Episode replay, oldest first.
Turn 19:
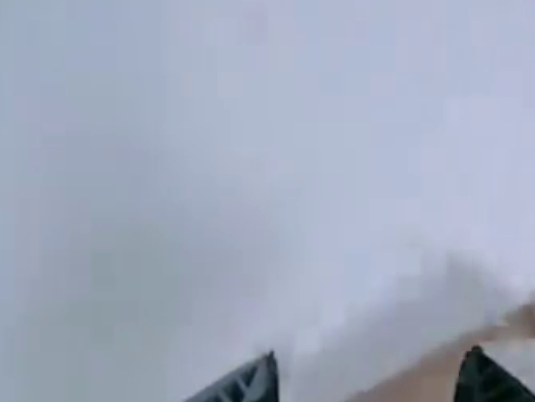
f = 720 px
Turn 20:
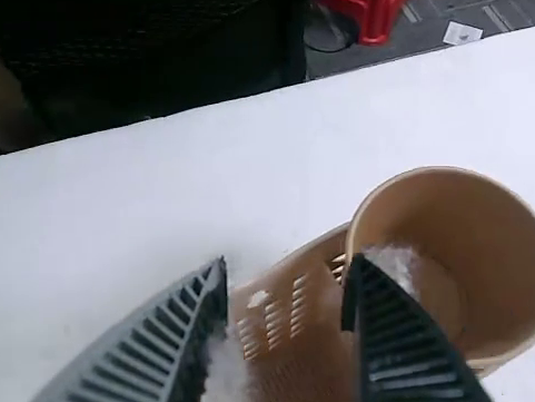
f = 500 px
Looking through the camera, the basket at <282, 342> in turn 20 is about 13 inches away.
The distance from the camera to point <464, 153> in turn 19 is 11 inches.
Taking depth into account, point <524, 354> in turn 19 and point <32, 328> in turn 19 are 9 inches apart.
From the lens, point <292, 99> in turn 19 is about 13 inches away.
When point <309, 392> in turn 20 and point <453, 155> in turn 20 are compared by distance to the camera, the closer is point <309, 392> in turn 20.
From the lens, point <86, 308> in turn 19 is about 13 inches away.
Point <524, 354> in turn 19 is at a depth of 10 inches.
